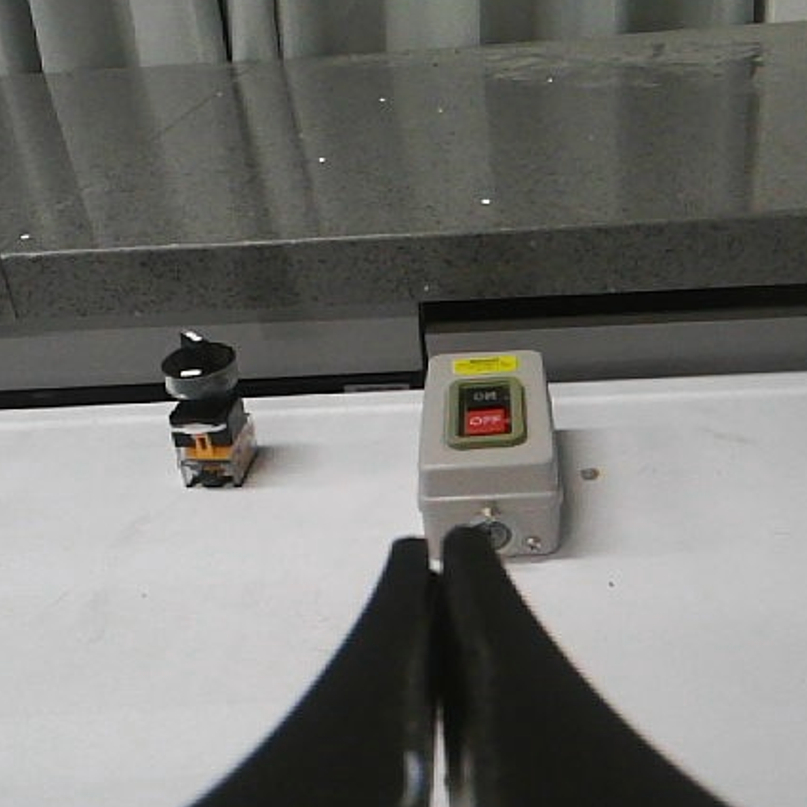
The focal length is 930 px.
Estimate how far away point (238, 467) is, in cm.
46.2
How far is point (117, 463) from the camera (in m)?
0.490
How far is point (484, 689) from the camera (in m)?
0.079
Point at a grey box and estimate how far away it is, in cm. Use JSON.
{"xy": [492, 453], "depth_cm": 38.1}
